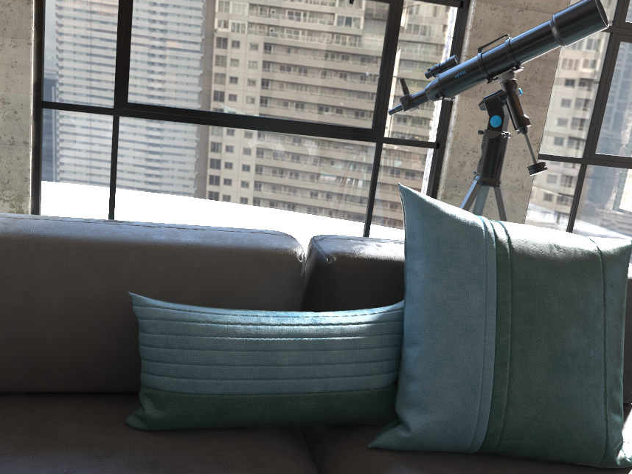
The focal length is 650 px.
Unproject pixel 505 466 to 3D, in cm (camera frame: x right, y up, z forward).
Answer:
(34, -41, 117)

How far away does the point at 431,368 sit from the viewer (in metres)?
1.19

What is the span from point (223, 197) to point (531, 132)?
4.82 feet

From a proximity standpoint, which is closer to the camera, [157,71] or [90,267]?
[90,267]

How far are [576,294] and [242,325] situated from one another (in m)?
0.63

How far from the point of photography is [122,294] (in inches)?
48.5

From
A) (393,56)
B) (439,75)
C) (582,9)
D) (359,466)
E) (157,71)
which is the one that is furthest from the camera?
(393,56)

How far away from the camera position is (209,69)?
8.93ft

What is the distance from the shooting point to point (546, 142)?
3.21 meters

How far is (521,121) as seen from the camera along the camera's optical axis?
2299 millimetres

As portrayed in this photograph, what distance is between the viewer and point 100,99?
8.67 ft

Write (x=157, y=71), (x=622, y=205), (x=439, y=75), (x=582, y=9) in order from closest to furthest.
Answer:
1. (x=582, y=9)
2. (x=439, y=75)
3. (x=157, y=71)
4. (x=622, y=205)

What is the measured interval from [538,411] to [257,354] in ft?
1.68

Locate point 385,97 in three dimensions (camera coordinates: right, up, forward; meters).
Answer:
(0.31, 0.62, 2.93)

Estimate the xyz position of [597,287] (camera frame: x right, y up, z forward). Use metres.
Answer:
(0.54, -0.10, 1.27)

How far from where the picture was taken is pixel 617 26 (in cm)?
314

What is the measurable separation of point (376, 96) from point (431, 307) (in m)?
1.86

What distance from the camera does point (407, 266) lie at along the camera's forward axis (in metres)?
1.30

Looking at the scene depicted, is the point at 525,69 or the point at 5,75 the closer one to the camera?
the point at 5,75

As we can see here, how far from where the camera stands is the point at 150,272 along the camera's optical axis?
1.25 metres

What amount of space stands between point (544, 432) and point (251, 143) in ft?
6.44

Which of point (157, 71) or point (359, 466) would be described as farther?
point (157, 71)

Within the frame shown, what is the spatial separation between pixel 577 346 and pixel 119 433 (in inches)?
33.1
